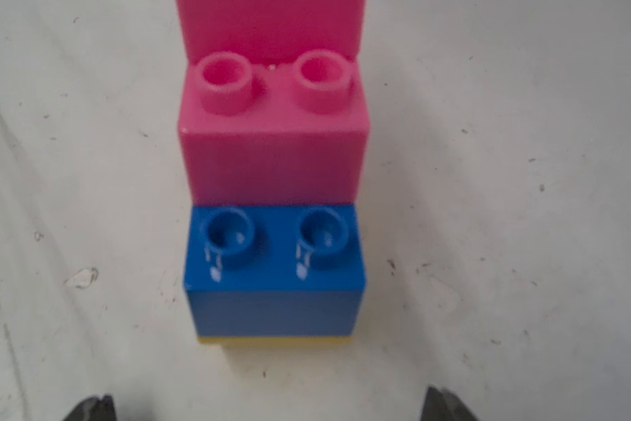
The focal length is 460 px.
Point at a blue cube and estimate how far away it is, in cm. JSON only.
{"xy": [272, 276], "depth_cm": 8.1}
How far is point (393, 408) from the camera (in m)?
0.101
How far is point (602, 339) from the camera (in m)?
0.110
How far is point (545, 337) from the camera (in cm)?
11.0
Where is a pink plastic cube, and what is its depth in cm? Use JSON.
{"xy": [272, 123], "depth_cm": 7.6}
